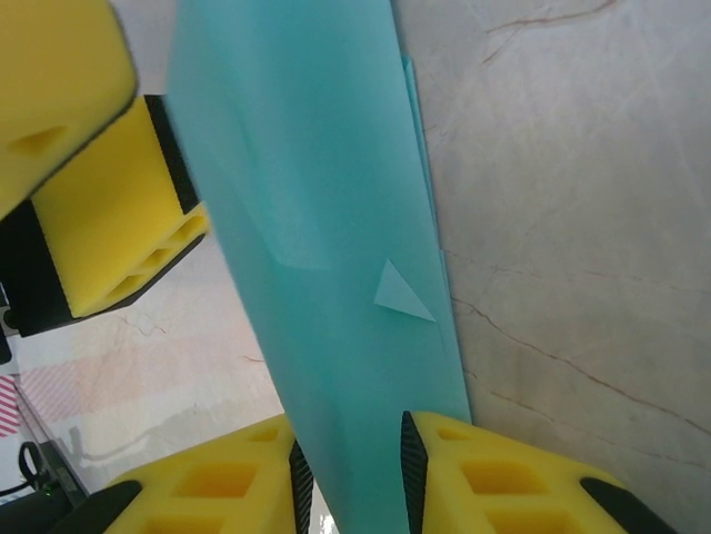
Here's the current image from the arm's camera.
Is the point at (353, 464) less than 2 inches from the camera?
no
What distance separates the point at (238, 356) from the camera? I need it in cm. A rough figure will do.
15 centimeters
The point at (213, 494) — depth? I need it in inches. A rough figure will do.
3 inches
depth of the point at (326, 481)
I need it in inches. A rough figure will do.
4 inches
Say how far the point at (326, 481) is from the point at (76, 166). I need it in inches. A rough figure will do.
4 inches
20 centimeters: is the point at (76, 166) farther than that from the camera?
no
